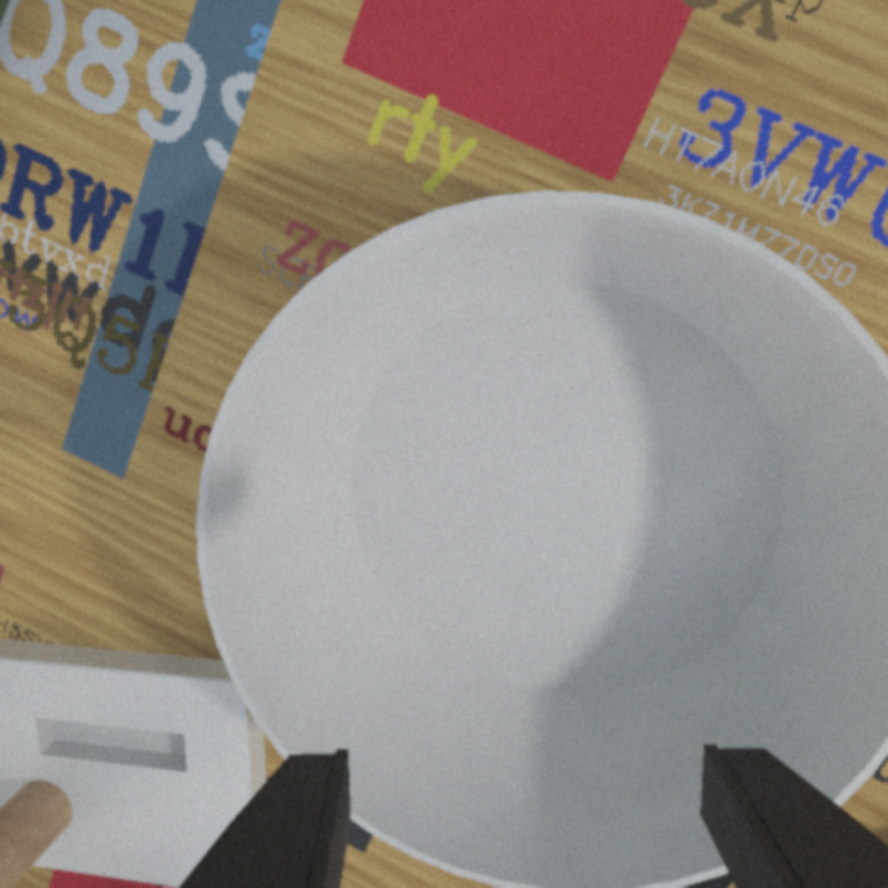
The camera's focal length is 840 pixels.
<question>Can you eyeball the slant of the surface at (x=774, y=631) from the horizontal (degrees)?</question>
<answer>56</answer>
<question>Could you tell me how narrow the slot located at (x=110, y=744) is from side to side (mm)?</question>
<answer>12</answer>
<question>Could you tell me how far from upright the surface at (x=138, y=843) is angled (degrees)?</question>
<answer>90</answer>
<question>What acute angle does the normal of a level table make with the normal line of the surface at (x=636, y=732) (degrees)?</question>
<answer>59</answer>
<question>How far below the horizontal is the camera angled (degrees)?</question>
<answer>73</answer>
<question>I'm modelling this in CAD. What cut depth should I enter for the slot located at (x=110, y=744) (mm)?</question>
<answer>8</answer>
